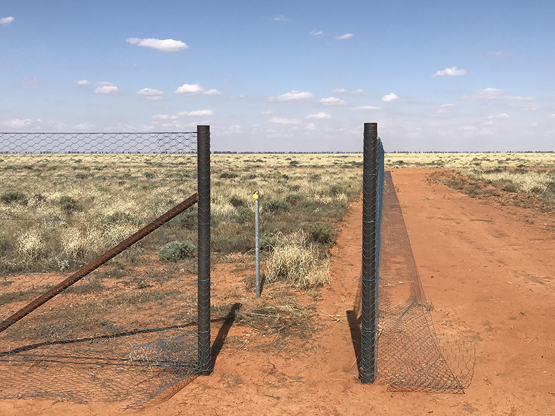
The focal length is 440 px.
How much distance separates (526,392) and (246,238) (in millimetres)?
6989

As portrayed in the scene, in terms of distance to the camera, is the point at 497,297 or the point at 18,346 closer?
the point at 18,346

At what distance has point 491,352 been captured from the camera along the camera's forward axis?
478cm

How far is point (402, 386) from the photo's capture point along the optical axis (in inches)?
160

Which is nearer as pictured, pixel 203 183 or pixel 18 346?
pixel 203 183

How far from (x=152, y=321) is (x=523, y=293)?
5512mm

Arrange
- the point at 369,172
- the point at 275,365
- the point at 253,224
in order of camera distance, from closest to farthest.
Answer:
the point at 369,172 → the point at 275,365 → the point at 253,224

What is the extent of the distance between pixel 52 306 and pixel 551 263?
28.6ft

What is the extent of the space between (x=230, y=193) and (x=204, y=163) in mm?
15094

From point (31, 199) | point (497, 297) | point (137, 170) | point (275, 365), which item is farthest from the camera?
point (137, 170)

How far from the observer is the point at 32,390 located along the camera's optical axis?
4.02 m

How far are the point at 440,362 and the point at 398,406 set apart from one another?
1075mm

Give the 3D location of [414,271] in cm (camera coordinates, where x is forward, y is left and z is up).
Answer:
(816, -256, -118)

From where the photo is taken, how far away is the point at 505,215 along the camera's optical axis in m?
14.4

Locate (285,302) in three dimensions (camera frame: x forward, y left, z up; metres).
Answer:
(6.40, -0.11, -1.37)

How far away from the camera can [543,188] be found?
2100cm

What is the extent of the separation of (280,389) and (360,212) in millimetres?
12155

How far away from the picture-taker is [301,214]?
13983 mm

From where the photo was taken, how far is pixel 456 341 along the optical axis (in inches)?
202

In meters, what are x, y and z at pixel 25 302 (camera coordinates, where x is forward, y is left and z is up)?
(6.45, 3.61, -1.36)

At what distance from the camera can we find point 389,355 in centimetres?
472

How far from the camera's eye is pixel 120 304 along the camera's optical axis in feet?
20.8

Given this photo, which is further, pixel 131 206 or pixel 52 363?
pixel 131 206
